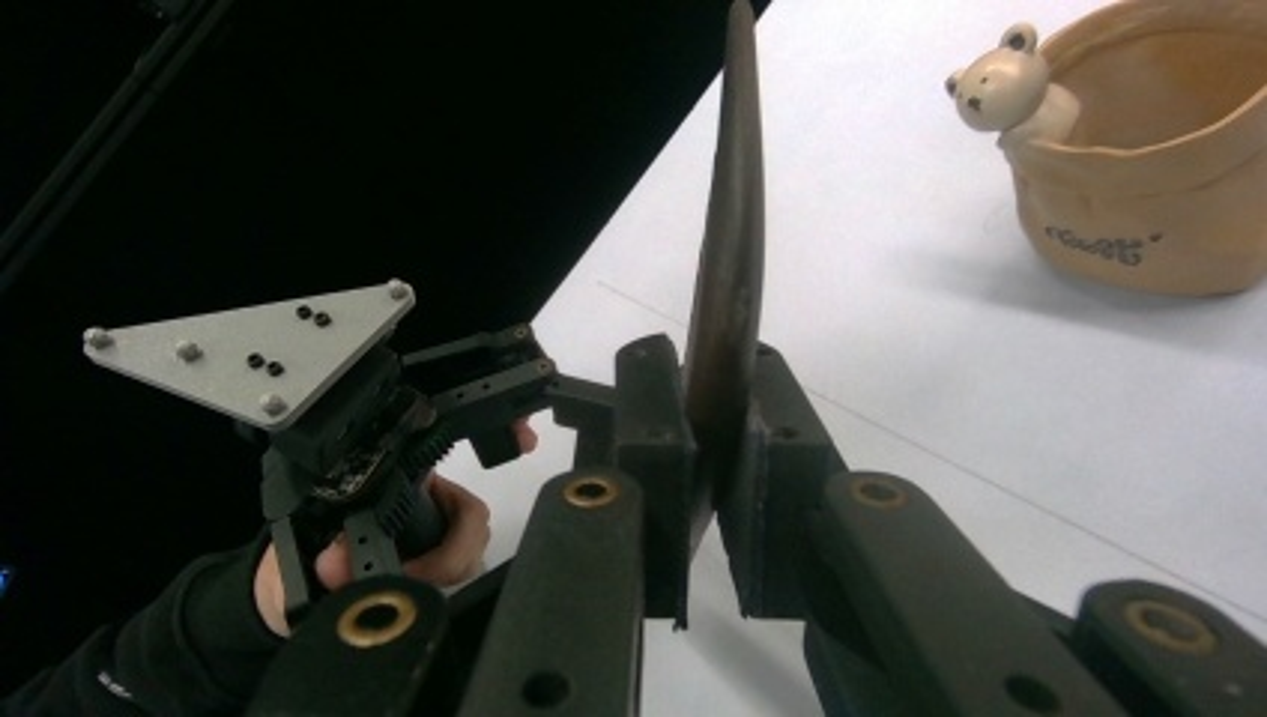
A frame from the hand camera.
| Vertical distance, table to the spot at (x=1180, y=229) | 4 cm |
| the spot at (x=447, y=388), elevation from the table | 14 cm |
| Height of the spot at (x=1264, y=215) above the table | 3 cm |
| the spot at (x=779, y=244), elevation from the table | 0 cm |
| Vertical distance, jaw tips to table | 17 cm |
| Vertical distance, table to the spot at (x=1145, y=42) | 6 cm |
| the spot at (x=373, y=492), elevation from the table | 15 cm |
